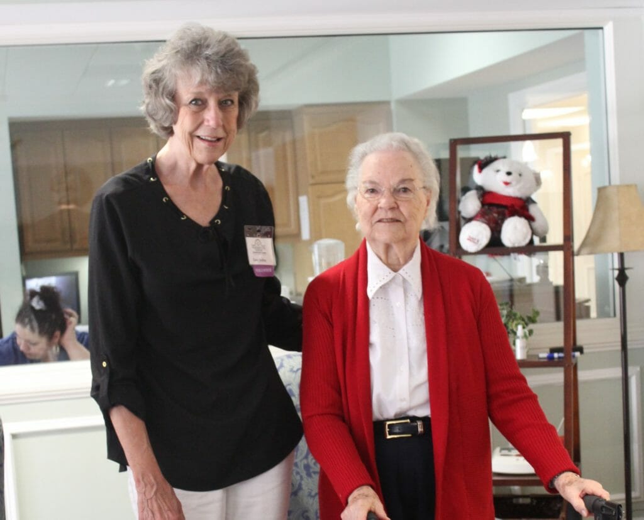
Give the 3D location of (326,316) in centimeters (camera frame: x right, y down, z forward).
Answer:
(1, 14, 197)

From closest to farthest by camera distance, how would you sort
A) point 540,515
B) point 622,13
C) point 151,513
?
1. point 151,513
2. point 540,515
3. point 622,13

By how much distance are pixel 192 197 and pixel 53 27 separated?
5.64ft

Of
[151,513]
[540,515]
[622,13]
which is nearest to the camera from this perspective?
[151,513]

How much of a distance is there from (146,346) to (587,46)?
265cm

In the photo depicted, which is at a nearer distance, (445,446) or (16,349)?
(445,446)

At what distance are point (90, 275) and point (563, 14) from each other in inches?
100

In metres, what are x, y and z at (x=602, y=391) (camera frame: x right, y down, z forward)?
(1.21, 0.57, 3.53)

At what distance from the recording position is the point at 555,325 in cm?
347

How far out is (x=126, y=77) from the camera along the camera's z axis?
3244mm

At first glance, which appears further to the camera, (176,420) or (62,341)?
(62,341)

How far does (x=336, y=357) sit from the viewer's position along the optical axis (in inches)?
76.0

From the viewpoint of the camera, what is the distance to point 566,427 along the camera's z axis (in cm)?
295

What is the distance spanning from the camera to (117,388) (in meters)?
1.57

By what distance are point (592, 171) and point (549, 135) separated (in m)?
0.69

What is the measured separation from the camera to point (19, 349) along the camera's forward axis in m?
3.19

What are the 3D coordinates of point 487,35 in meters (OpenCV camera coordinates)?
(0.71, -0.96, 3.49)

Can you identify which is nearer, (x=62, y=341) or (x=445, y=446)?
(x=445, y=446)

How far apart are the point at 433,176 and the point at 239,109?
528 millimetres

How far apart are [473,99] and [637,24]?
0.74m

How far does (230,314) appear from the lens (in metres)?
1.71

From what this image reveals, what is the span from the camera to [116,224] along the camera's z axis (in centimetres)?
160

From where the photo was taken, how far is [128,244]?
5.24 feet
